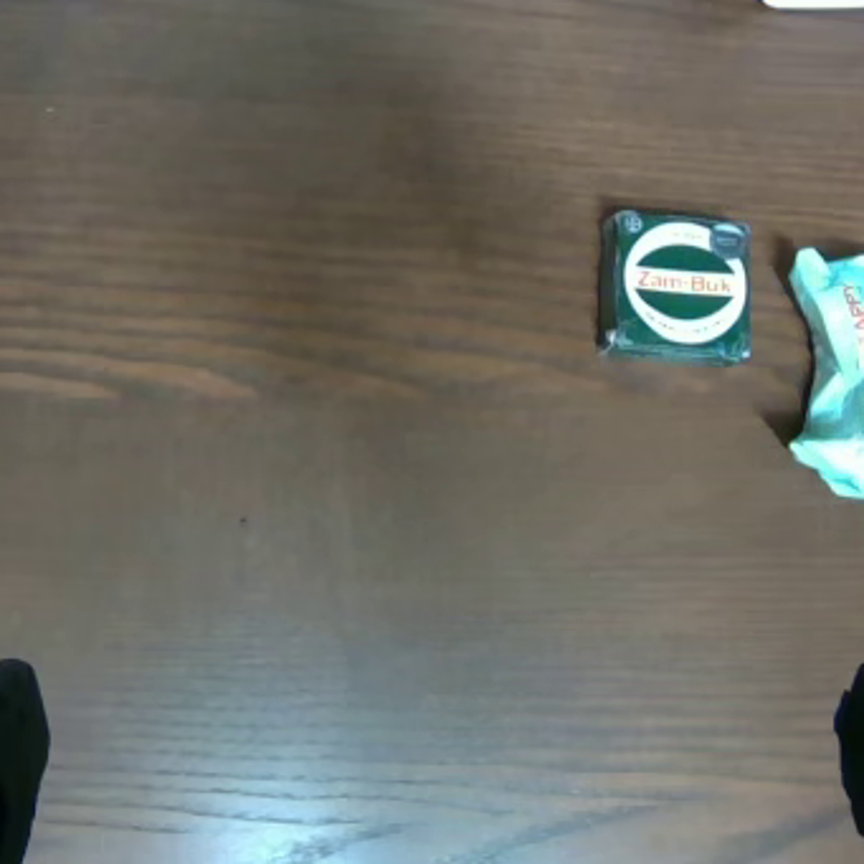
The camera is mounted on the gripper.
### Estimate how much forward motion is left before the fingertips come level with the dark green ointment box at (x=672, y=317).
a: 95.8 inches
b: 46.4 inches
c: 10.9 inches
d: 22.5 inches
c

### how much to nudge the hand left or right for the dark green ointment box
a: 4.2 inches to the right
b: 4.2 inches to the left
a

